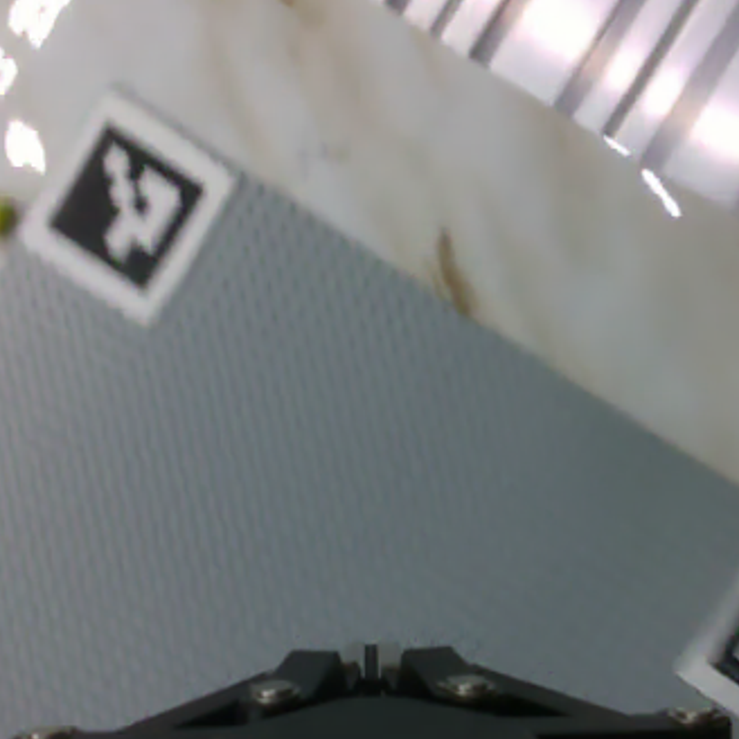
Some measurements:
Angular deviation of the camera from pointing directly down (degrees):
7°
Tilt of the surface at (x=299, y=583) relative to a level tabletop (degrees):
1°
